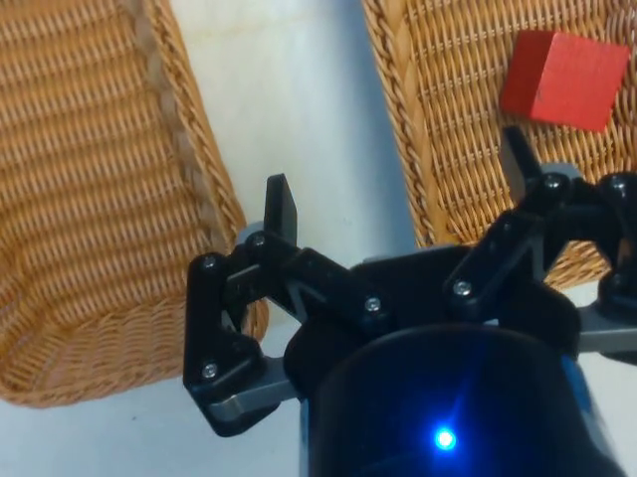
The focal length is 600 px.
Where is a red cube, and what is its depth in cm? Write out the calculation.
Position in the image: (564, 77)
Endpoints: (509, 67), (616, 91)
Apparent span = sqrt((616 - 509)^2 + (91 - 67)^2) = 110 px
True span ≈ 6.5 cm
Depth = focal length * true span / apparent span = 600 * 6.5 / 110 = 35.5 cm
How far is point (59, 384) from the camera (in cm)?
39.5
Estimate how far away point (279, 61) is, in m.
0.395
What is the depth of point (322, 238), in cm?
44.4
